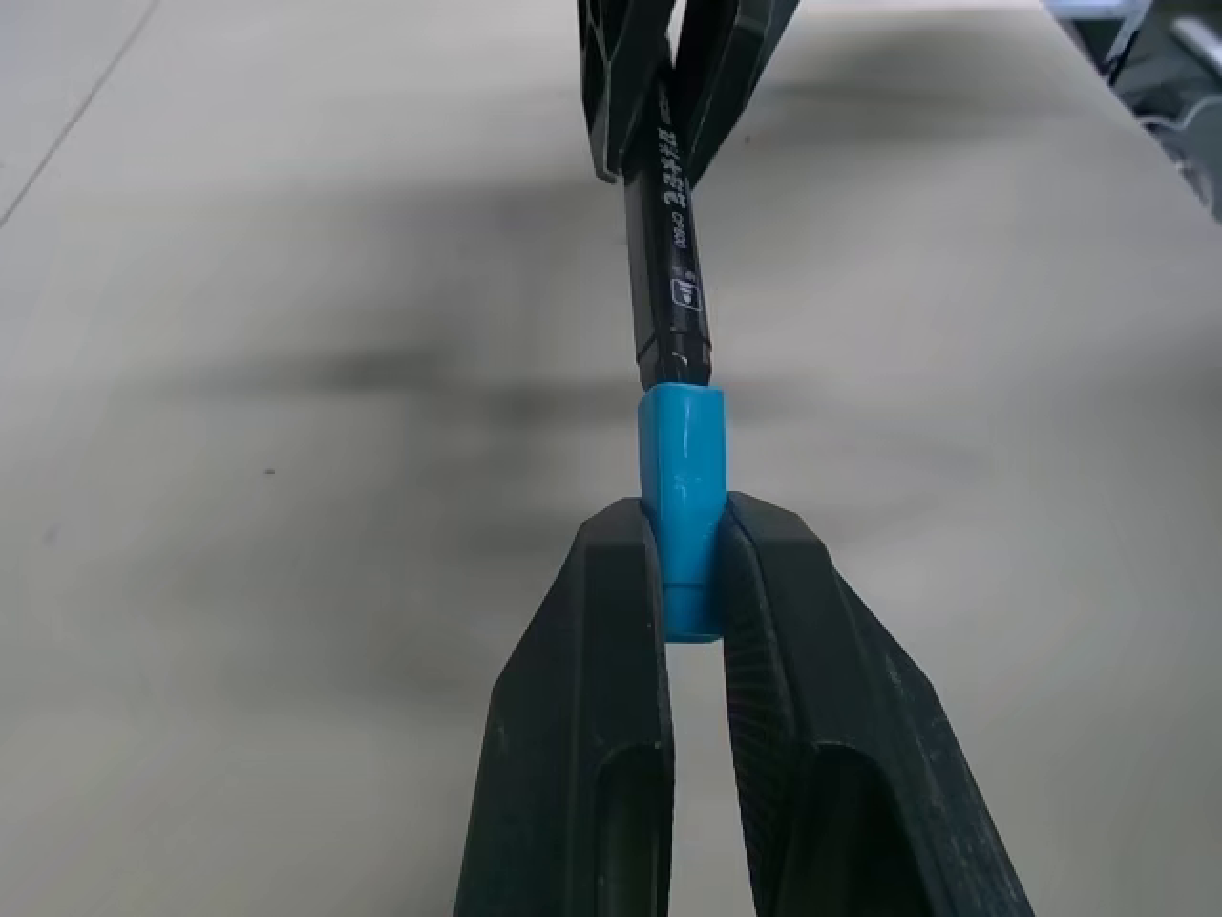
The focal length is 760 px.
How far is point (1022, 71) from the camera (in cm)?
29.8
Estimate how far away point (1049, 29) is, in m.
0.317
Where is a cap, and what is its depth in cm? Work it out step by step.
Location: (682, 499)
Endpoints: (683, 384), (683, 640)
Apparent size = 640 - 384 = 256 px
Physical size: about 3.3 cm
Distance from the camera = focal length * physical size / apparent size = 760 * 3.3 / 256 = 9.8 cm
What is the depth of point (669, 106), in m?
0.129
